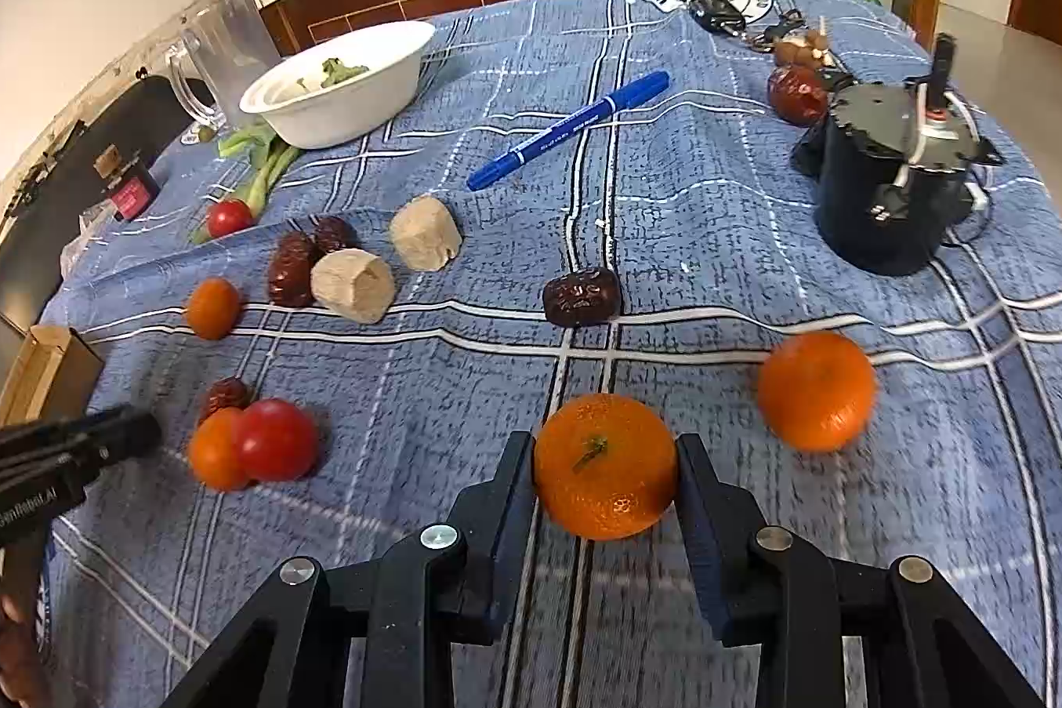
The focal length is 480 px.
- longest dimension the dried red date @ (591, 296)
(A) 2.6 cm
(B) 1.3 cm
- (A)
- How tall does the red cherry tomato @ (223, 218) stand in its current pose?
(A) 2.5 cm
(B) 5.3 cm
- (A)
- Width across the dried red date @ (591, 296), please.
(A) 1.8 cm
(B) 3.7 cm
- (A)
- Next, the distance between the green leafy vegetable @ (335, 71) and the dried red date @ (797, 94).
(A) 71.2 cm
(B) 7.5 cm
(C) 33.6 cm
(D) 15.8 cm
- (C)
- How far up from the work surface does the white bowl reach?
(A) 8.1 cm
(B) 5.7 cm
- (B)
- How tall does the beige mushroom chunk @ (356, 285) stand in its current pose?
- 2.2 cm.
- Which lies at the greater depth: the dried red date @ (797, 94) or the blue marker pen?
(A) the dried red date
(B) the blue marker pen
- (B)
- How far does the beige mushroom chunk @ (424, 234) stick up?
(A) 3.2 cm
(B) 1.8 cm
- (B)
